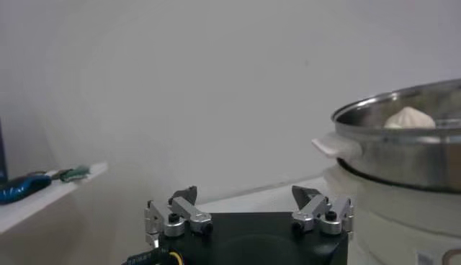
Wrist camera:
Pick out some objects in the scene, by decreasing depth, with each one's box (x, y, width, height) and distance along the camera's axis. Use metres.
- green plastic object: [60, 166, 30, 17]; 0.515 m
- blue handled tool: [0, 174, 52, 31]; 0.442 m
- white steamed bun: [385, 107, 51, 22]; 0.393 m
- white rice cooker: [313, 80, 148, 185]; 0.275 m
- metal steamer pot: [313, 79, 148, 114]; 0.251 m

